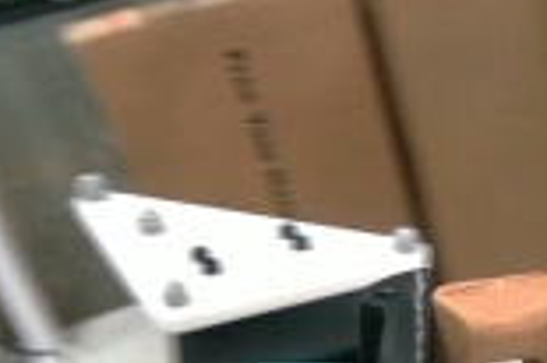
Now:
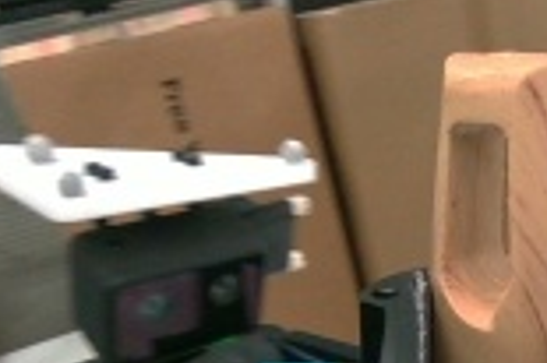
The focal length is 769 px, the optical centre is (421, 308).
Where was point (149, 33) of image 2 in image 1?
[214, 3]
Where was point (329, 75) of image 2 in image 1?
[392, 41]
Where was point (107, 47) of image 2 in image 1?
[173, 20]
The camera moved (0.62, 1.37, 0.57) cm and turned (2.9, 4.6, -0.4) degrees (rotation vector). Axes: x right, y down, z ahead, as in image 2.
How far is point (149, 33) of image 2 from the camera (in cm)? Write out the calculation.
In image 1: (214, 3)
Lens distortion: small
With the camera's turn undone = (214, 3) rotated by (-2.9, -4.6, 0.4) degrees = (153, 39)
Parallax in y = 39 - 33 = 6 px, too small to triangulate
Depth by eye: about 154.1 cm
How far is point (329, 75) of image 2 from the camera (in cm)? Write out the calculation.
In image 1: (392, 41)
Lens distortion: small
With the camera's turn undone = (392, 41) rotated by (-2.9, -4.6, 0.4) degrees = (333, 82)
Parallax in y = 82 - 75 = 7 px, too small to triangulate
Depth by eye: about 163.1 cm
